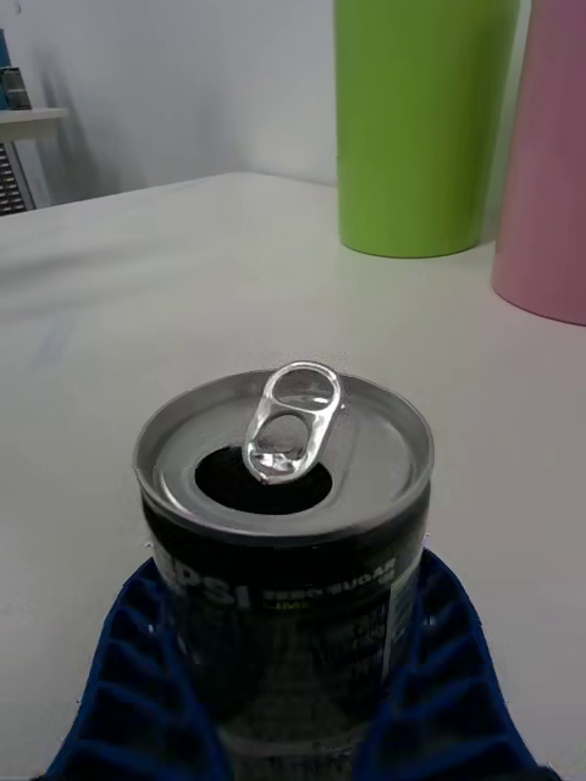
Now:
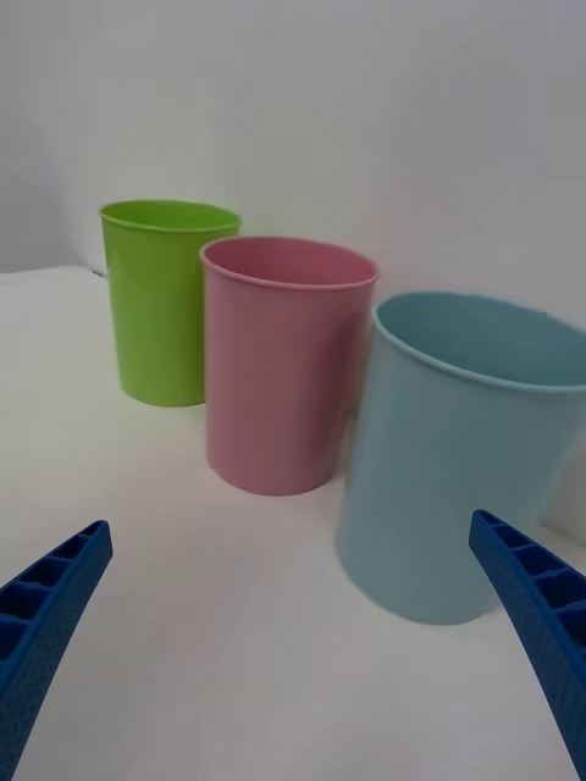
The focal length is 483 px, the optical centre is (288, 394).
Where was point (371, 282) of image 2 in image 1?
out of view
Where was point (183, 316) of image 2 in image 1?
[448, 112]
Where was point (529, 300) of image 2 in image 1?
out of view
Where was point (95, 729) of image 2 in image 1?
[561, 611]
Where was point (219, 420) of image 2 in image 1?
[548, 214]
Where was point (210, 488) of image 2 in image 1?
[529, 323]
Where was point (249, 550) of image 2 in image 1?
out of view
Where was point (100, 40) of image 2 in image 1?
out of view
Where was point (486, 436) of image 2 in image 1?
out of view
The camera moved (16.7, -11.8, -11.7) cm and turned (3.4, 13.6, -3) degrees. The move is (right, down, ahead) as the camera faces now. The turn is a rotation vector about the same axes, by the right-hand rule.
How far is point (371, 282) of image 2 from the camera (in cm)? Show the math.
Same point in image 1: out of view, so can't triangulate
Depth by eye ~ 39.9 cm
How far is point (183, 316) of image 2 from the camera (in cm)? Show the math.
Same point in image 1: (448, 112)
Lens distortion: small
Corrected for the turn = (448, 112) rotated by (-3.4, -13.6, 3) degrees = (338, 167)
Shift in x = 338 - 183 = 155 px
Pixels from centre = 338 - 288 = 50 px
Depth = (focal length * move right - pixels from centre * move ahead) / shift = (483 * 16.7 - 50 * (-11.7)) / 155 = (8066.1 - (-585)) / 155 = 8651.1 / 155 = 55.8 cm
